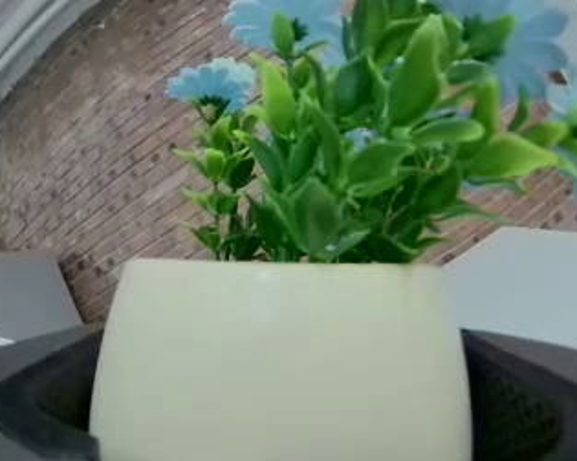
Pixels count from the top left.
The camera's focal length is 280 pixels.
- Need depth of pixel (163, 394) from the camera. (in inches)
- 2.3 inches.
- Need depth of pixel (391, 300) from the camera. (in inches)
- 2.7 inches.
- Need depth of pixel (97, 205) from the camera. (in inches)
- 43.8 inches.
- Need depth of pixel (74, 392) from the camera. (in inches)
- 2.4 inches.
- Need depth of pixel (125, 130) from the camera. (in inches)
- 41.9 inches.
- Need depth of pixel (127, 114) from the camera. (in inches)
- 41.6 inches.
